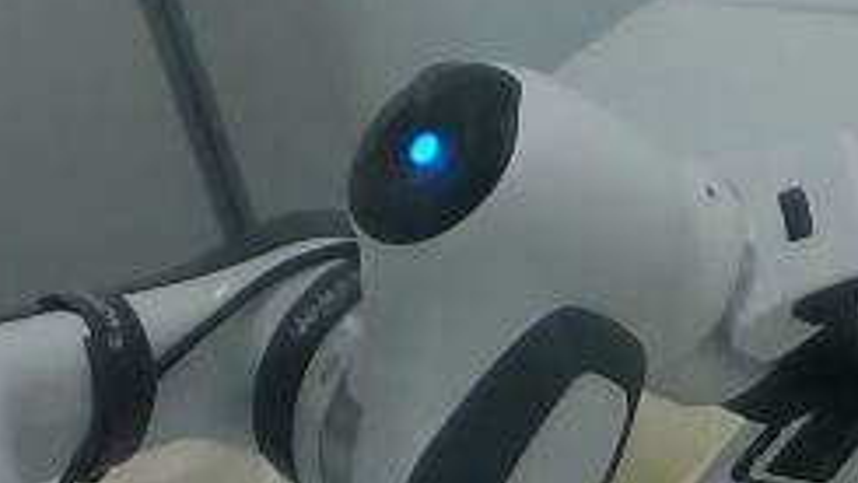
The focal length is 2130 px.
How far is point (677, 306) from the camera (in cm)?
77.0
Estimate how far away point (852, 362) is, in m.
0.863
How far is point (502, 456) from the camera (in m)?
0.722
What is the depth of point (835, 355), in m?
0.853
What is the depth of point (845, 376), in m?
0.863
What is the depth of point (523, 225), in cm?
70.0
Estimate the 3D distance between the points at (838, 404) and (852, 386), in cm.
2.8
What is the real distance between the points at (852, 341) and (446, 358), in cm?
21.2
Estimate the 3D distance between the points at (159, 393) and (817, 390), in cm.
26.4
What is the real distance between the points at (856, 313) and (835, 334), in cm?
2.0
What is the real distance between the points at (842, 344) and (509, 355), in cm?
18.6
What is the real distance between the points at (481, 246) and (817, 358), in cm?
19.9
